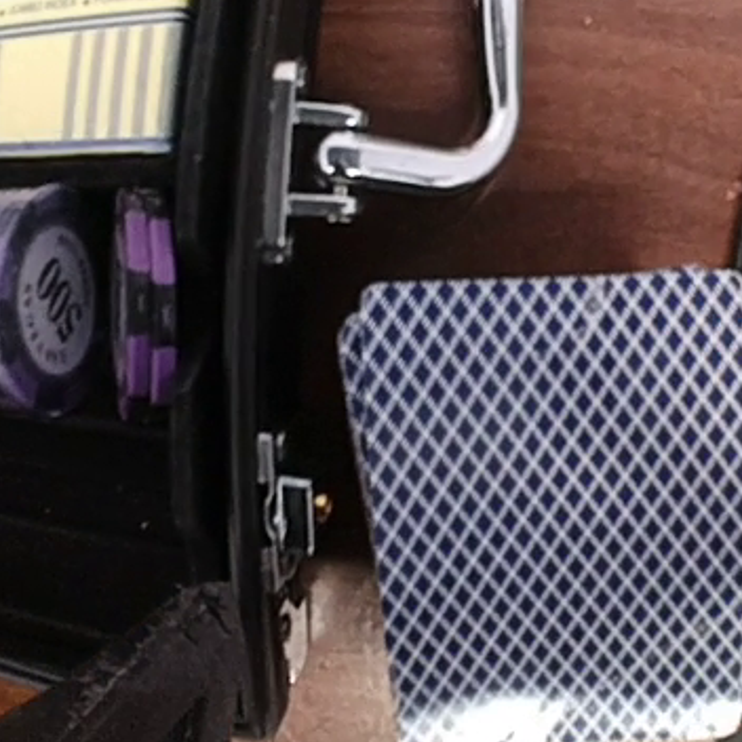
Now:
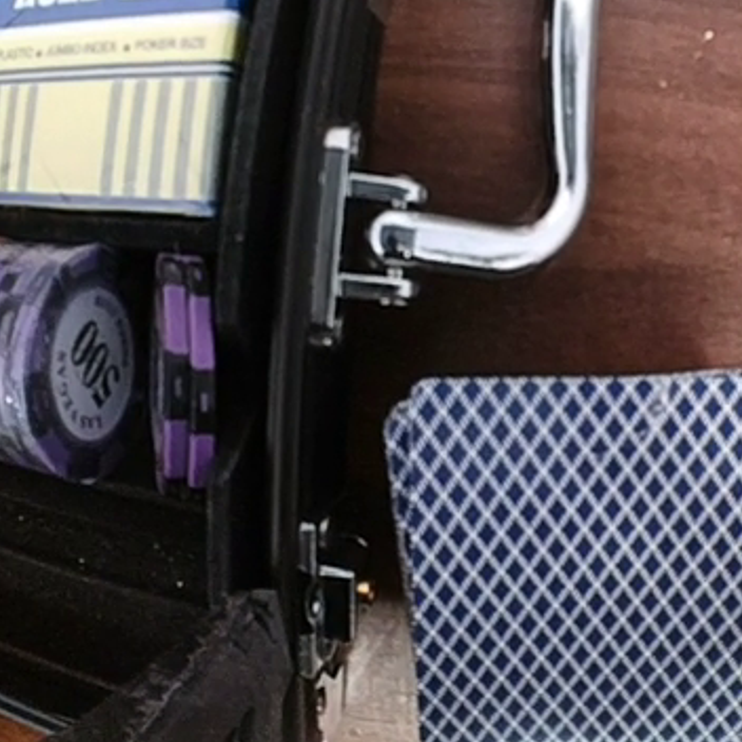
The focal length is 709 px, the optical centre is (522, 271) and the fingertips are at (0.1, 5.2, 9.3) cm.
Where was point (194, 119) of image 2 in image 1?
[152, 62]
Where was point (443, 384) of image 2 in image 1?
[391, 288]
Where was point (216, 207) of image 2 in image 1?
[173, 141]
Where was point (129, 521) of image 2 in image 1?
[92, 464]
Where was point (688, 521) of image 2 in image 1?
[629, 413]
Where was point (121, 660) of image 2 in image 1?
[89, 606]
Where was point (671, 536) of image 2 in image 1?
[614, 429]
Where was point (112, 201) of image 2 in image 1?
[74, 145]
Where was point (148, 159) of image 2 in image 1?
[108, 102]
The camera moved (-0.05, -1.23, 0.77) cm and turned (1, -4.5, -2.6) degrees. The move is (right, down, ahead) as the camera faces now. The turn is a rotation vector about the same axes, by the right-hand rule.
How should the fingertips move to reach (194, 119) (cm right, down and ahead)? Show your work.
Match in image 1: (152, 62)
Lens distortion: too large to triangulate
Estimated depth ≈ 10.5 cm
Right of the camera ≈ -5.3 cm
Down from the camera ≈ -2.5 cm
From the fingertips = (right, down, depth) - fingertips = (-5.3, -2.5, 10.5) - (0.1, 5.2, 9.3) = (-5.4, -7.7, 1.2) cm
Between the fingers? no
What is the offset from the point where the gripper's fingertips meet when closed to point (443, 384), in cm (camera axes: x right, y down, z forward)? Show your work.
Match in image 1: (391, 288)
Lens distortion: small
With the camera's turn undone = (391, 288) rotated by (-1, 4.5, 2.6) degrees = (447, 295)
Parallax in y = 295 - 384 = -89 px
Pixels from centre = 295 - 271 = 24 px
Depth = (focal length · move down - pixels from centre · move ahead) / parallax = (709 · (-1.23) - 24 · 0.77) / (-89) = (-872.07 - 18.48) / (-89) = -890.55 / (-89) = 10.0 cm
Right of the camera = (x - centre x) · depth / focal length = (443 - 522) · 10.0 / 709 = -1.1 cm
Down from the camera = (y - centre y) · depth / focal length = (384 - 271) · 10.0 / 709 = 1.6 cm
From the fingertips = (right, down, depth) - fingertips = (-1.1, 1.6, 10.0) - (0.1, 5.2, 9.3) = (-1.2, -3.6, 0.7) cm
Between the fingers? no
